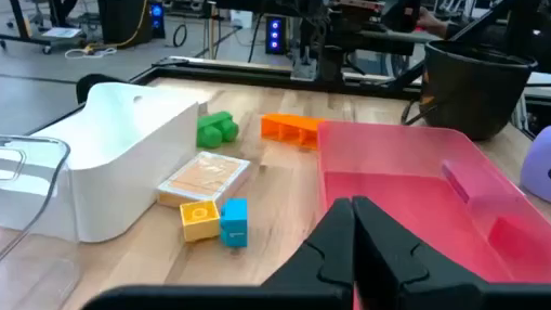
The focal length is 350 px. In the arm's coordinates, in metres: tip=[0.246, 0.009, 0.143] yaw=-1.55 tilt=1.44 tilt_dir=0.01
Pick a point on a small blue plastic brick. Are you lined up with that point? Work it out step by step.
Small blue plastic brick: pixel (233, 215)
Where the gripper would land if lowered straight down: below the picture
Gap right in the picture ≈ -0.076 m
Gap up in the picture ≈ 0.161 m
Picture right, in the arm's axes = (cos(yaw), sin(yaw)) = (cos(-1.55), sin(-1.55)) = (0.021, -1.000)
Picture up, in the arm's axes = (-sin(yaw), cos(yaw)) = (1.000, 0.021)
Move = gap right · picture right + gap up · picture up = -0.076 · (0.021, -1.000) + 0.161 · (1.000, 0.021) = (0.159, 0.079) m
Goal = tip + move = (0.246, 0.009) + (0.159, 0.079) = (0.405, 0.088) m
Length of the move = √(0.159² + 0.079²) = 0.178 m
Lined up (within 0.02 m)? 0.178 ≥ 0.02, so no
